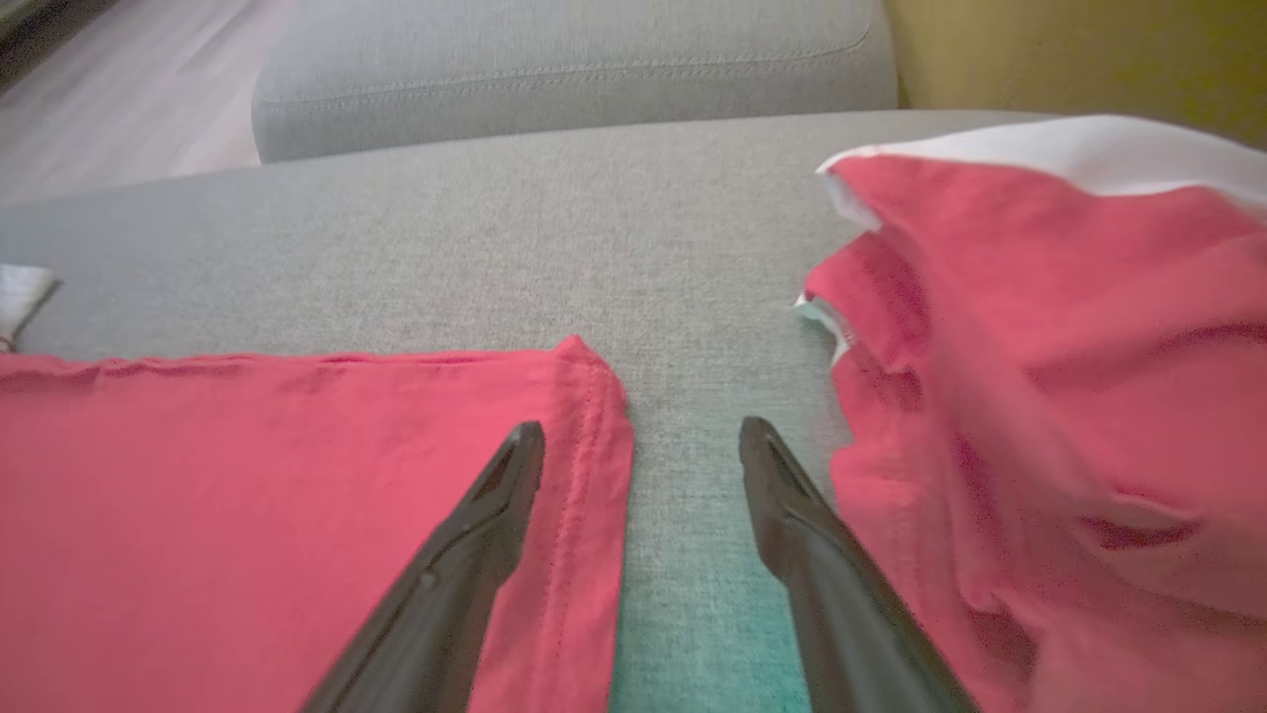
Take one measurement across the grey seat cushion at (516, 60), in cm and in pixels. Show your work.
Actual size ≈ 49.8 cm
Edges: (257, 83), (887, 29)
Size in pixels = √((887 - 257)² + (83 - 29)²) = 632 px
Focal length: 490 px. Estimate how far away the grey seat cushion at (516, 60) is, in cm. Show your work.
Distance = focal length · actual size / size in pixels = 490 · 49.8 / 632 = 38.6 cm
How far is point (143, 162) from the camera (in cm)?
102.1
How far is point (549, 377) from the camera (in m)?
0.143
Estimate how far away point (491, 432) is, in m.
0.140
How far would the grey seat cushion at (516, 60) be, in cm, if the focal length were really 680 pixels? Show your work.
Distance = focal length · actual size / size in pixels = 680 · 49.8 / 632 = 53.6 cm
